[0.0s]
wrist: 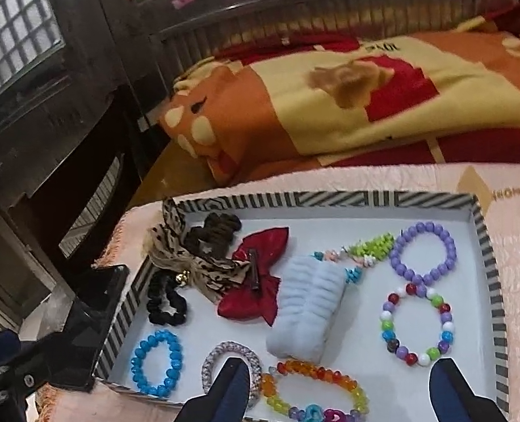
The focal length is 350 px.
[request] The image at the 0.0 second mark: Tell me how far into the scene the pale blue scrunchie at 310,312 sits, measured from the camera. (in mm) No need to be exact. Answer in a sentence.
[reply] The estimated depth of the pale blue scrunchie at 310,312 from the camera is 243 mm.
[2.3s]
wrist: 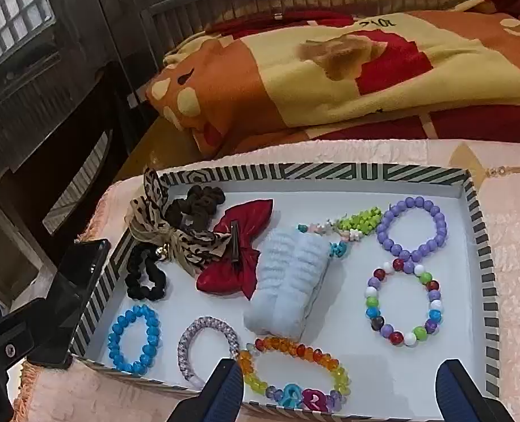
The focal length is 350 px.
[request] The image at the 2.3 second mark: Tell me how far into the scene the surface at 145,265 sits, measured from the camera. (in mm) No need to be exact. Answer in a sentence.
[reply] From where the picture was taken, the surface at 145,265 is about 335 mm away.
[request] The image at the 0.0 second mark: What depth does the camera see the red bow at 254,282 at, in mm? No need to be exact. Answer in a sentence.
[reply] In camera coordinates, the red bow at 254,282 has a depth of 302 mm.
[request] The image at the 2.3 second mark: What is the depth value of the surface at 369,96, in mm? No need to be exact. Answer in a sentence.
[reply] The camera is separated from the surface at 369,96 by 352 mm.
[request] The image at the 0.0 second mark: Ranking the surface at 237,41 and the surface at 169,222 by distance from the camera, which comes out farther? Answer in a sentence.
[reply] Of the surface at 237,41 and the surface at 169,222, the camera is farther from the surface at 237,41.
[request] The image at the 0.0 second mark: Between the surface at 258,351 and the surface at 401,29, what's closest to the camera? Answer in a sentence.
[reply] Measured from the camera, the closer of the surface at 258,351 and the surface at 401,29 is the surface at 258,351.
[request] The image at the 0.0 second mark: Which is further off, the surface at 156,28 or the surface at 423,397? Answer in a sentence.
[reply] When the surface at 156,28 and the surface at 423,397 are compared by camera distance, the farther is the surface at 156,28.
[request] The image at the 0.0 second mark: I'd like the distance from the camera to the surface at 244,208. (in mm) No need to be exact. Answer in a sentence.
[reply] The surface at 244,208 sits 390 mm from the camera.
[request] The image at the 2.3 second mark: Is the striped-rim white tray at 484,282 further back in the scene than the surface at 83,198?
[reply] No.
